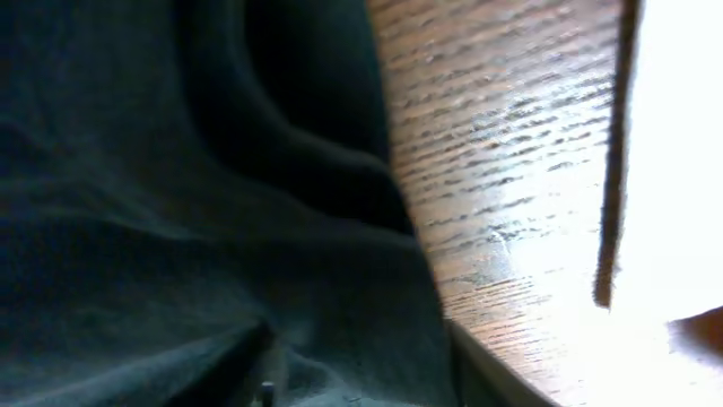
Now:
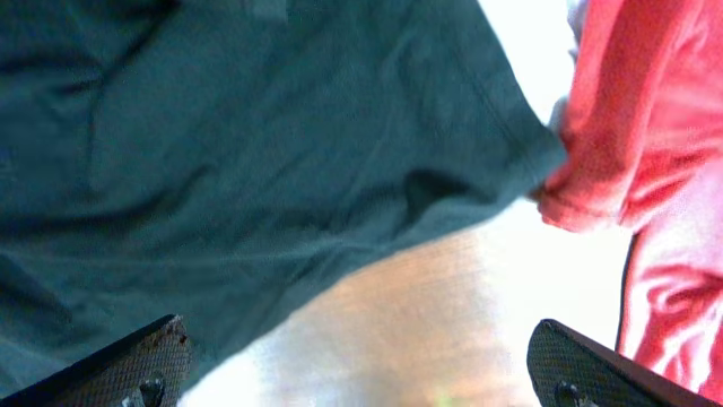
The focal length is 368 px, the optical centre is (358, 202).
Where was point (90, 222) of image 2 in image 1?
out of view
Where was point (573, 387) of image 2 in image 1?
on the gripper
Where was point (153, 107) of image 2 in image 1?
out of view
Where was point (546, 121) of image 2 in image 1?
out of view
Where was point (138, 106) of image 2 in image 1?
out of view
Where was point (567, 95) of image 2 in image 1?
out of view
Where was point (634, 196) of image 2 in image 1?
out of view
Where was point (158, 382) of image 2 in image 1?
on the gripper
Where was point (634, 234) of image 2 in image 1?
out of view
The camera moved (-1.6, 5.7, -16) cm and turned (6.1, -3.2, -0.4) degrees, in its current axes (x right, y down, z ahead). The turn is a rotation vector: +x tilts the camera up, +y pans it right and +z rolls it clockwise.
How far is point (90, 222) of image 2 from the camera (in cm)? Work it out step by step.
Match in image 1: out of view, so can't triangulate
Depth by eye ~ 28.4 cm
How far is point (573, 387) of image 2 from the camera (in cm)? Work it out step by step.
Match in image 1: it moves with the camera, so can't triangulate
Depth by eye ~ 7.8 cm
